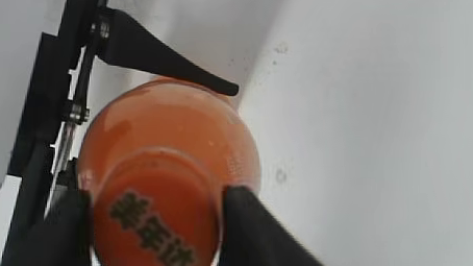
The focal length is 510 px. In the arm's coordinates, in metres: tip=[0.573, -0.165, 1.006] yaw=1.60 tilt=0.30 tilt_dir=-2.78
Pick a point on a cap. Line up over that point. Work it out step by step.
Cap: pixel (155, 240)
Going straight down, the gripper lands at: (158, 229)
Error right in the image ≈ 0.000 m
Error up in the image ≈ 0.001 m
Image right, in the arm's axes = (cos(yaw), sin(yaw)) = (cos(1.60), sin(1.60)) = (-0.029, 1.000)
Image up, in the arm's axes = (-sin(yaw), cos(yaw)) = (-1.000, -0.029)
Move = error right * image right + error up * image up = 0.000 * (-0.029, 1.000) + 0.001 * (-1.000, -0.029) = (-0.001, 0.000) m
New position = tip + move = (0.573, -0.165) + (-0.001, 0.000) = (0.572, -0.165) m
Length of the move = sqrt((-0.001)^2 + 0.000^2) = 0.001 m
Already lined up (within 0.02 m)? 0.001 < 0.02, so yes
